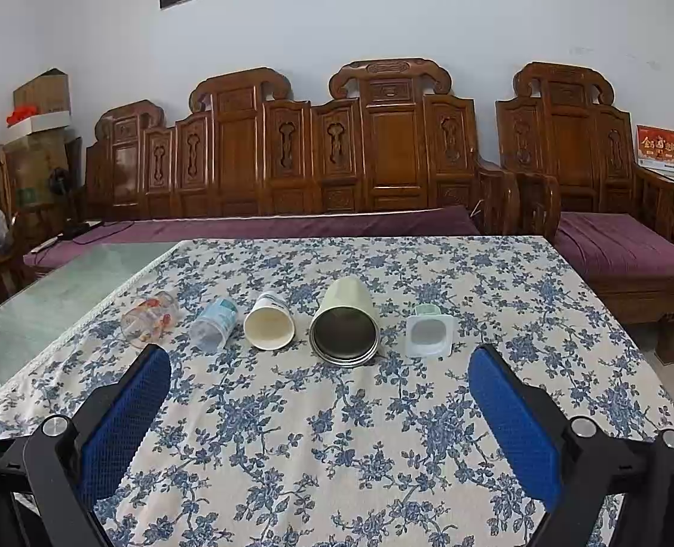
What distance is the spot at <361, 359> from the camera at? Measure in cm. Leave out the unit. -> 48.0
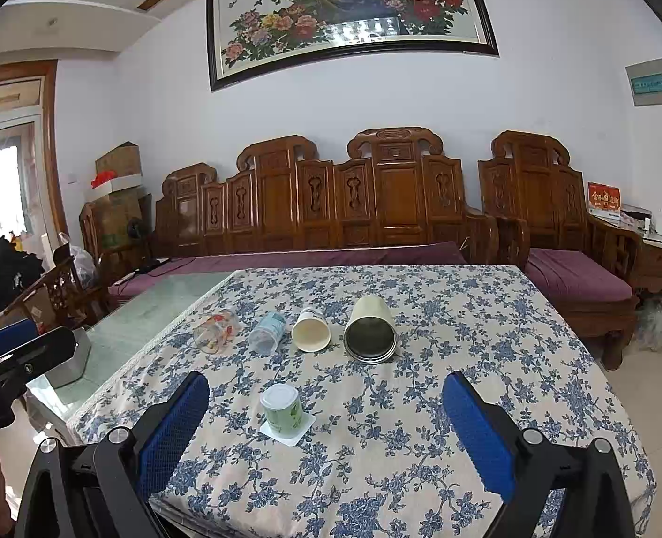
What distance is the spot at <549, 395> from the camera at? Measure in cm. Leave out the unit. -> 32.0
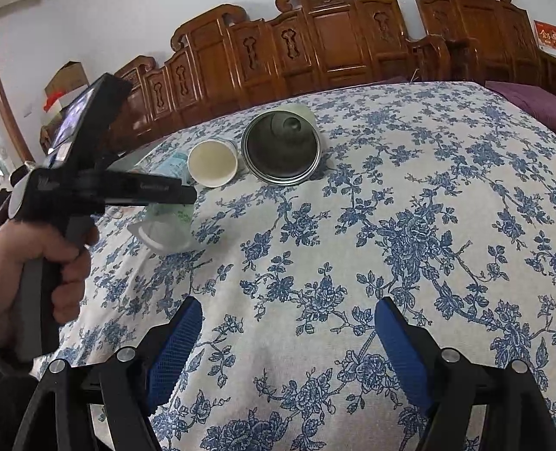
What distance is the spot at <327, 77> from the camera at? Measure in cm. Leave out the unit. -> 116.3
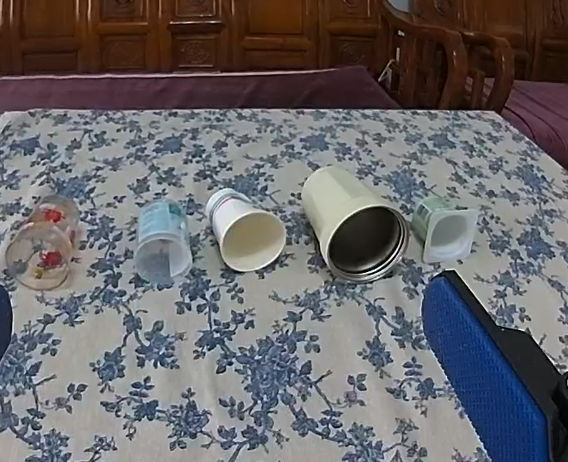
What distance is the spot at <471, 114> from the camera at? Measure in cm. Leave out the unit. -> 98.0
